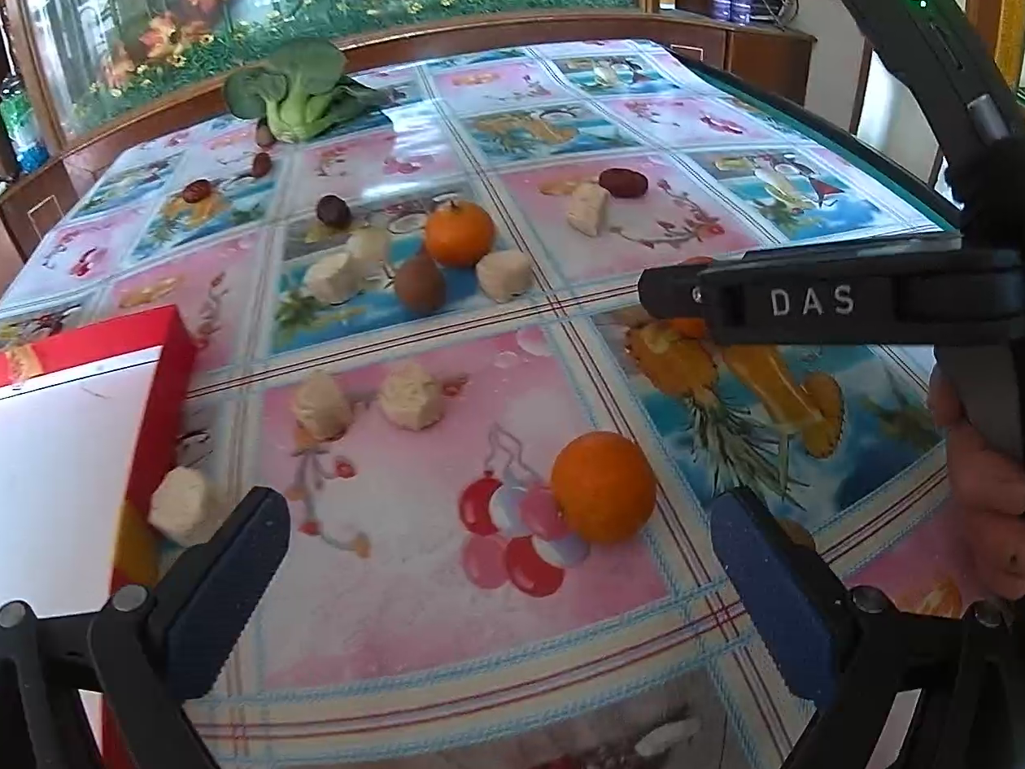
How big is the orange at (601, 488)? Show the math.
Real span ≈ 2.7 cm
Endpoints: (560, 506), (651, 467)
Span in pixels = sqrt((651 - 560)^2 + (506 - 467)^2) = 99 px
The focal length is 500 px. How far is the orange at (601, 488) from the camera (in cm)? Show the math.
Depth = focal length * real span / span in pixels = 500 * 2.7 / 99 = 13.6 cm
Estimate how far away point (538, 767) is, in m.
0.095
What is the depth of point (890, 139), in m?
1.024
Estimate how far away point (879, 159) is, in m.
0.337
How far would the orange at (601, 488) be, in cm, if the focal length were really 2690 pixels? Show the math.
Depth = focal length * real span / span in pixels = 2690 * 2.7 / 99 = 73.4 cm
